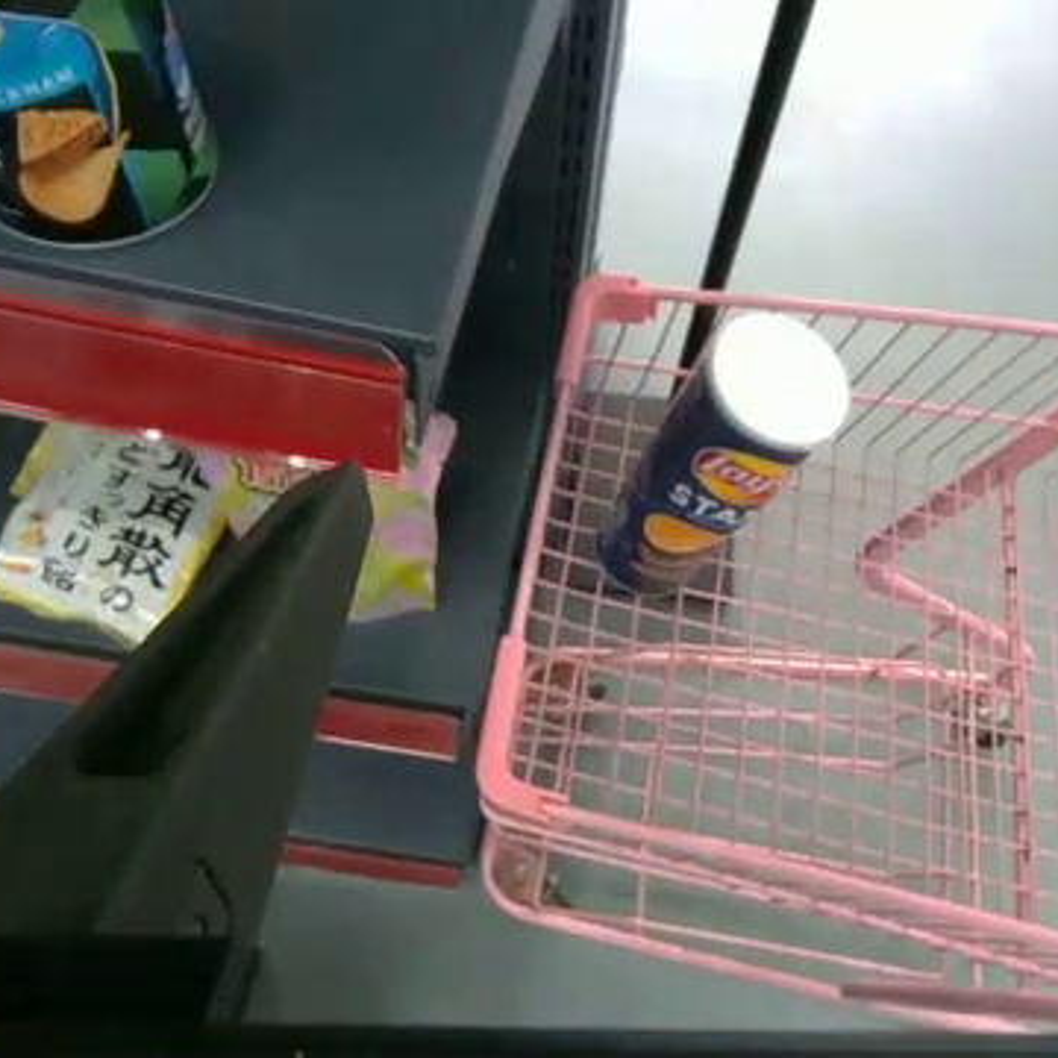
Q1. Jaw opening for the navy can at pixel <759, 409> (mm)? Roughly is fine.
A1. 64

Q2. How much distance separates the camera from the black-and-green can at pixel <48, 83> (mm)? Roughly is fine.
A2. 225

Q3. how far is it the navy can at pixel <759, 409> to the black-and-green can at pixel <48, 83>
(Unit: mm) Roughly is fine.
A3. 285

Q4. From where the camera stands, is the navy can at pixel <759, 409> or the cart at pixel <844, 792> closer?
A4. navy can

